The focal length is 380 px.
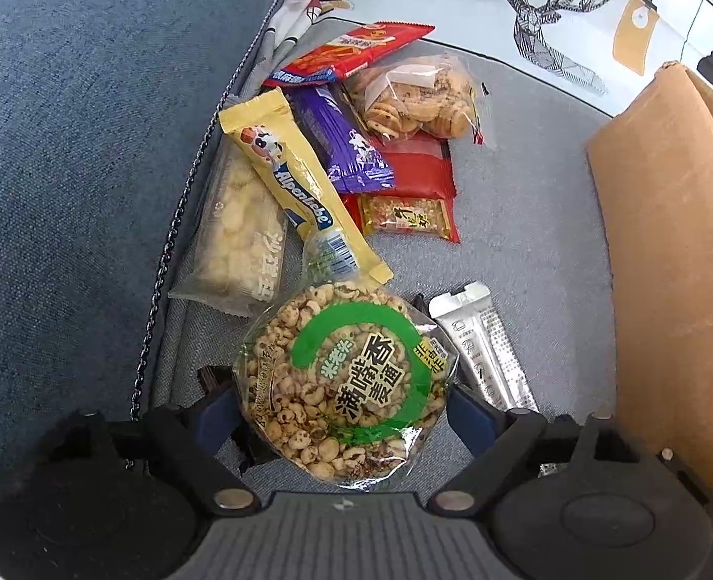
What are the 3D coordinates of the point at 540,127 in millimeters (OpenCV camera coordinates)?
(156, -138, 270)

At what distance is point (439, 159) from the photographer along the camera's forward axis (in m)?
0.219

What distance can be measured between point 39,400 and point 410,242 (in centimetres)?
19.2

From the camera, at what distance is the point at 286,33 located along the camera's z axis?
0.263 metres

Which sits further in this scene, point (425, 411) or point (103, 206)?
point (425, 411)

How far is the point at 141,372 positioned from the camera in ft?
0.450

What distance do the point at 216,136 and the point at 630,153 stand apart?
0.292m

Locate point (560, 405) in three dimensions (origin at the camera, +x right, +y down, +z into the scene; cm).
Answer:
(12.4, 6.9, 19.5)

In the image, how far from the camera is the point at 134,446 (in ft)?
0.251

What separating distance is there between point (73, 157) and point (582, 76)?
461mm

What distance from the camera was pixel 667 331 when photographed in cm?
17.2

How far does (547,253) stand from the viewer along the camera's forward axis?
0.229 meters

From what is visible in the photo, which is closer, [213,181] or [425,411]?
[425,411]

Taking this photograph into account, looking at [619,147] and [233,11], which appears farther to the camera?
[619,147]

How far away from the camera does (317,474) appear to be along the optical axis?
0.122 metres

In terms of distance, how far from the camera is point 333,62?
0.227m

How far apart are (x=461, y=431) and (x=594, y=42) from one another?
1.610 ft

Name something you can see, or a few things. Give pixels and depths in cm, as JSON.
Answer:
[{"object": "round puffed-grain pack", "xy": [344, 384], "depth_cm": 12.7}]
